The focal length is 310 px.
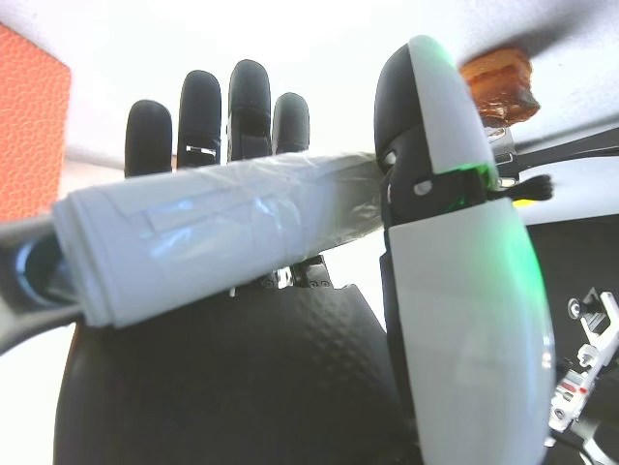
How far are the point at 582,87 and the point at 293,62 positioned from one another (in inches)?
7.37

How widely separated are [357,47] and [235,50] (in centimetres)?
6.8

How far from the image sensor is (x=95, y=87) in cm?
19.4

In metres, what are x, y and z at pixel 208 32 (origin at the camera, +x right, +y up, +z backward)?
(-0.053, 0.112, -0.154)

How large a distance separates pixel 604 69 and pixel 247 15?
206 millimetres

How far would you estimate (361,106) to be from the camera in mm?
224

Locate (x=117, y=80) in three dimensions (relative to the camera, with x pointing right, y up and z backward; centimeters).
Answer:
(-12.3, 10.7, -18.9)

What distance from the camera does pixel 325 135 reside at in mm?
272

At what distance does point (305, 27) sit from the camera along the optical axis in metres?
0.152

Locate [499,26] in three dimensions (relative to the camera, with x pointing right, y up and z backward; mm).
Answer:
(94, 112, -146)

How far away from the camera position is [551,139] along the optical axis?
0.259 metres

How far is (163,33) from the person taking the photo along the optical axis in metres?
0.153

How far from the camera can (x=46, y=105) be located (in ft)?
0.545

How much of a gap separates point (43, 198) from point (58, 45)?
0.276 ft

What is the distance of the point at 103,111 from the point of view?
0.224 metres

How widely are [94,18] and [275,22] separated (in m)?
0.088

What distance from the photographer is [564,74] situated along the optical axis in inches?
6.98

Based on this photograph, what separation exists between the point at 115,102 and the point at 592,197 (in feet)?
1.933
